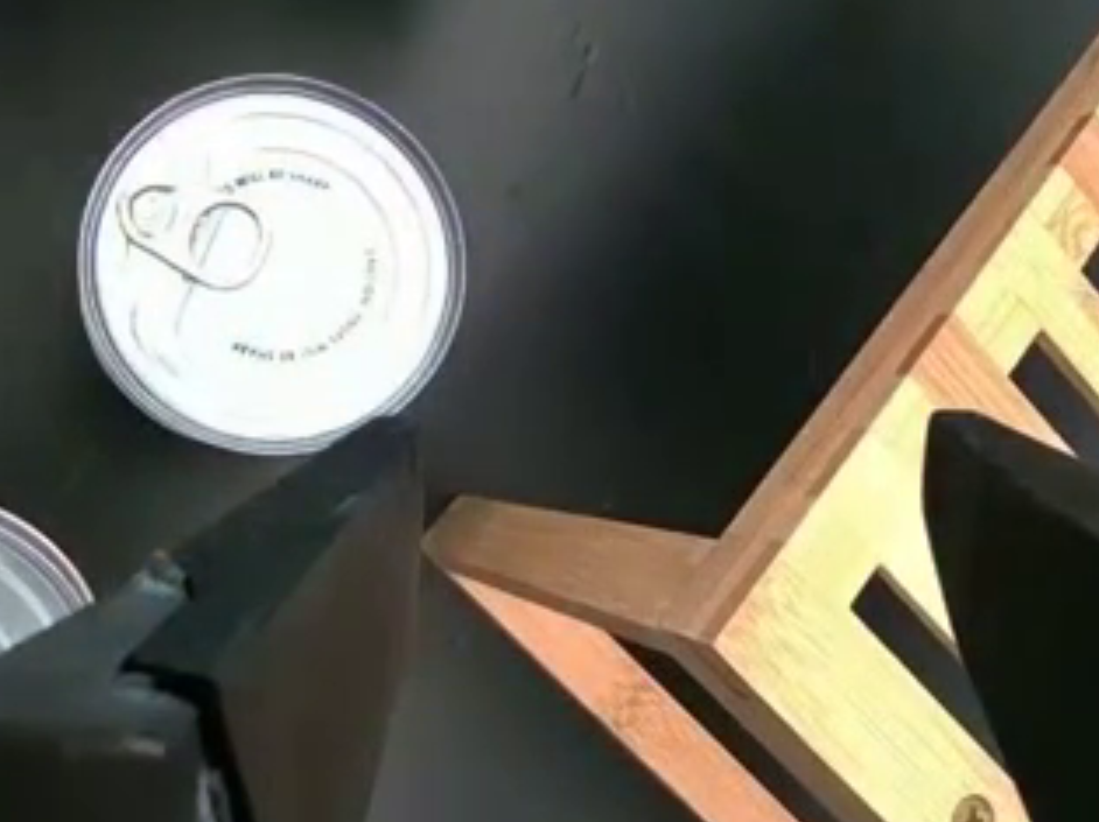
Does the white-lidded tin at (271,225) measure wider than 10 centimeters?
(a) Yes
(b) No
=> (b) No
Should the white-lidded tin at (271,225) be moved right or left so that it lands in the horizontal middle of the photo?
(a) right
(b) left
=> (a) right
